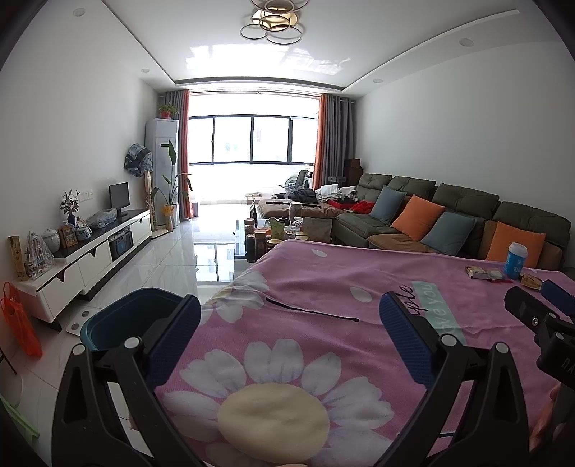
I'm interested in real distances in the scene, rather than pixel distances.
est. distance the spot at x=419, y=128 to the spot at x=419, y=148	0.25 meters
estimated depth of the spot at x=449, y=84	1.46 meters
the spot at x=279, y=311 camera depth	0.26 meters
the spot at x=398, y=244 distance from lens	1.51 meters
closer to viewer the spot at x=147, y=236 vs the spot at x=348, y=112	The spot at x=147, y=236
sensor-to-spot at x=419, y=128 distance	2.09 meters
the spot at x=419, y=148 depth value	2.15 meters
